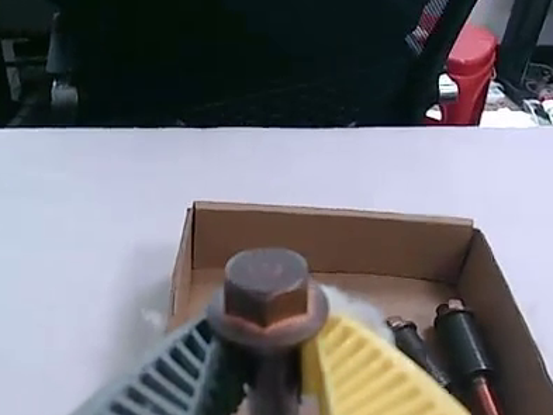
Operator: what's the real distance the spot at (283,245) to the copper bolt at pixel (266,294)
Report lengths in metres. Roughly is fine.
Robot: 0.24 m or so.
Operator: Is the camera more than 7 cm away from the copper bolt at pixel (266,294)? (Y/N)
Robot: Y
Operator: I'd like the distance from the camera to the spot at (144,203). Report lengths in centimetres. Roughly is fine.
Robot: 41 cm from the camera.
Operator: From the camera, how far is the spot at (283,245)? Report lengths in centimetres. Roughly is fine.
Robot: It's roughly 35 cm from the lens.
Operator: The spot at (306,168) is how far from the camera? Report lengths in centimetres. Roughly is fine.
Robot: Roughly 46 cm from the viewpoint.
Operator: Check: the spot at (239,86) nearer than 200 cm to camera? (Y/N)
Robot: Y
